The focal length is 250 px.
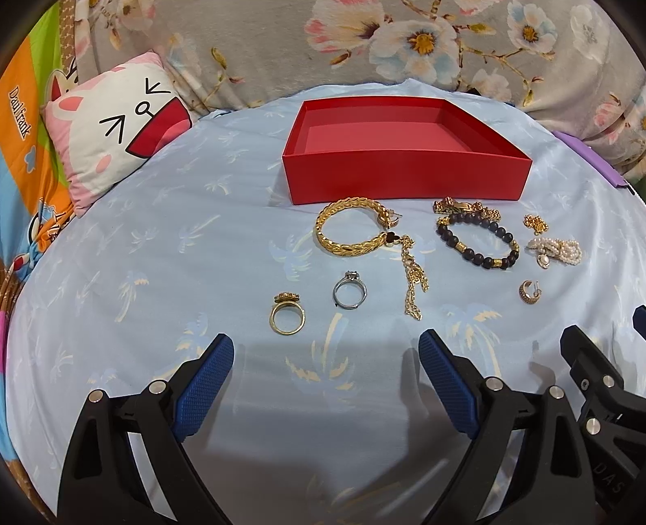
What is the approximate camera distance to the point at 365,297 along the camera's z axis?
149mm

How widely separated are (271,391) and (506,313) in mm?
148

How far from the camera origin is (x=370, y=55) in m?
0.42

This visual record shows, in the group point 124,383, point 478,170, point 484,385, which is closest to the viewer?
point 484,385

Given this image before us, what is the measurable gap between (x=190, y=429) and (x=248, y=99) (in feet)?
2.23

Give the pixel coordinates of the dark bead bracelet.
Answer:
(479, 239)

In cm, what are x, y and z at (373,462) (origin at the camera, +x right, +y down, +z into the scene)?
(2.3, 9.2, 8.6)

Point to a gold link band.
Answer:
[463, 208]

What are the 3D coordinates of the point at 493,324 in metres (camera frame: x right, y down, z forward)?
(0.103, 0.038, 0.123)

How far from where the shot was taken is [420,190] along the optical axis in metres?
0.20

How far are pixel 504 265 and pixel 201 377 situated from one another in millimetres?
195

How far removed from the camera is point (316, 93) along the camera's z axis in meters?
0.49

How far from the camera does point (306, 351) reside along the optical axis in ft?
0.43

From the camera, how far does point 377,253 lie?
6.76 inches

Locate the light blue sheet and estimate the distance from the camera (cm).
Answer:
[161, 251], 20.2 cm

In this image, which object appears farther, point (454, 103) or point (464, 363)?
point (454, 103)

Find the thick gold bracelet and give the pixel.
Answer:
(351, 231)

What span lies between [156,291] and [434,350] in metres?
0.20

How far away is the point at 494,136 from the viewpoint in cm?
22.0

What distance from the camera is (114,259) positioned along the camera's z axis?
20.5 centimetres

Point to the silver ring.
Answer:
(349, 291)

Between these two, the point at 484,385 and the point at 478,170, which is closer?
the point at 484,385

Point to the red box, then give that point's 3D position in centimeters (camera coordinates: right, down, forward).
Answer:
(406,178), at (7.0, -7.2, 19.6)
